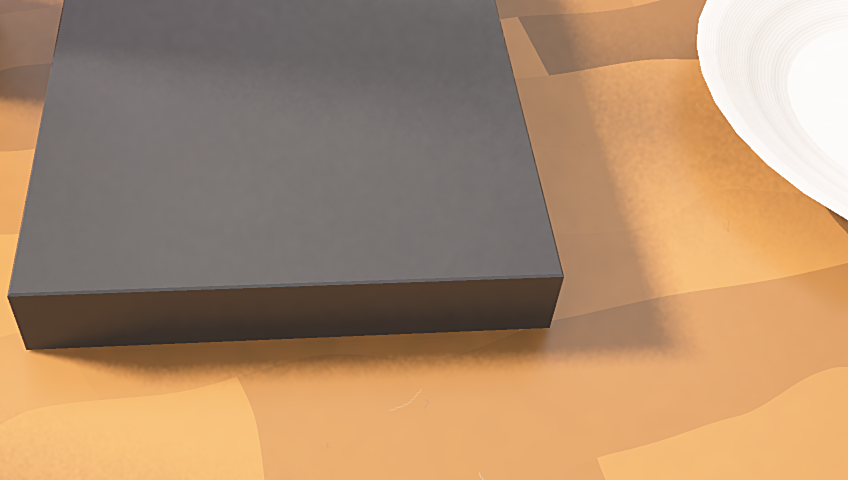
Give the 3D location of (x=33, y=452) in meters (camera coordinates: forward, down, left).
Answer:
(0.356, 0.072, 0.133)

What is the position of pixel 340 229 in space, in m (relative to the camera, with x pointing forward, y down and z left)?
(0.388, -0.004, 0.031)

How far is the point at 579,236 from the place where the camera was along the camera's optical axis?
0.440 meters

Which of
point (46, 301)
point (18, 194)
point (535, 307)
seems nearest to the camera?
point (46, 301)

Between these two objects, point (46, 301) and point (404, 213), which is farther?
point (404, 213)

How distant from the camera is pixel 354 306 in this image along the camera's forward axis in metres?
0.383

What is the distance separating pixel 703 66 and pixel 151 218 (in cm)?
26.1

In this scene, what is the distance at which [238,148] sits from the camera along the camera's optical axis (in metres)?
0.412

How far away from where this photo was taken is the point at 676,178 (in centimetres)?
46.8

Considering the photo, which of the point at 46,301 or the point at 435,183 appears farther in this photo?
the point at 435,183

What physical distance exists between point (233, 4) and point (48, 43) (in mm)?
96

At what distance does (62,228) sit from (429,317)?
0.452 ft

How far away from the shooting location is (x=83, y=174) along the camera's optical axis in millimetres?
396

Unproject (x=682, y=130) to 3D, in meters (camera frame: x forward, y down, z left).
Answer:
(0.490, -0.051, -0.121)

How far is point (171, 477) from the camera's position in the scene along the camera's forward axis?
0.354 m

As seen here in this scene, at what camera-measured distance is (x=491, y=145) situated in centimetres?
42.4

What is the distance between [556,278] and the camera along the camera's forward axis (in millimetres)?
383

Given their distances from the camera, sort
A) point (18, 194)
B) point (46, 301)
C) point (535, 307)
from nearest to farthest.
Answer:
point (46, 301)
point (535, 307)
point (18, 194)

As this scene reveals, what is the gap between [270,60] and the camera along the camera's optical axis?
0.448 meters

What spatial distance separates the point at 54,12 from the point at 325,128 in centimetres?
17.8

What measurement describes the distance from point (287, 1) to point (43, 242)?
0.550 ft

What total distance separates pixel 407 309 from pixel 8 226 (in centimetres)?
16.7
